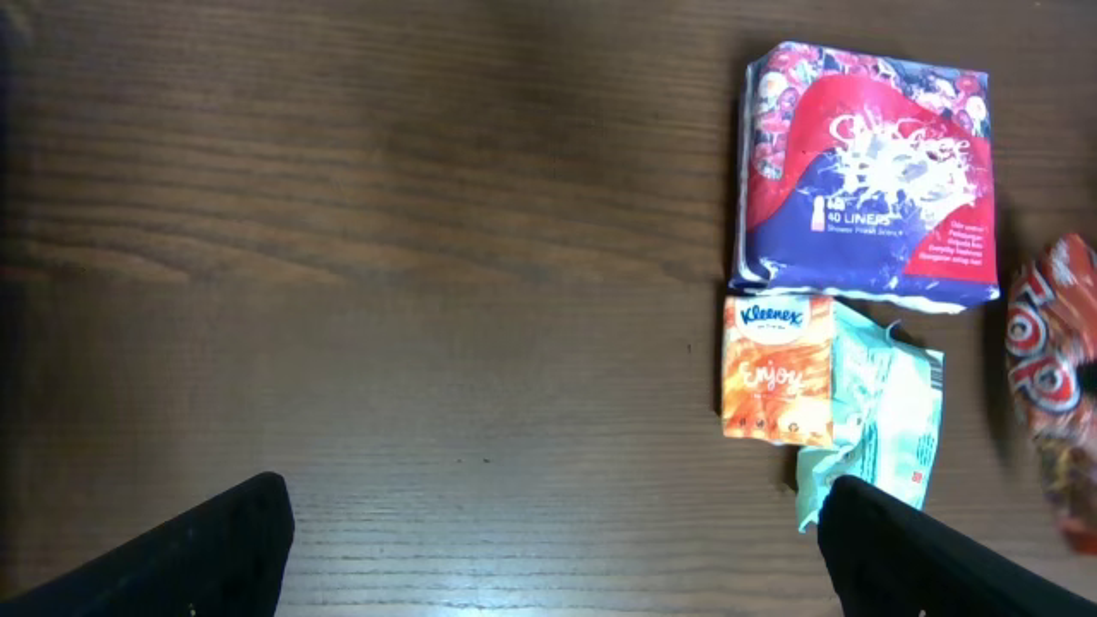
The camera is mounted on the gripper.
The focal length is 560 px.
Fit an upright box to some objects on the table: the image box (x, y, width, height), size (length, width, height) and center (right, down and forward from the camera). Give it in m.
orange tissue packet: [722, 297, 114, 150], [0.076, 0.055, 0.032], [0.118, 0.032, 0.297] m

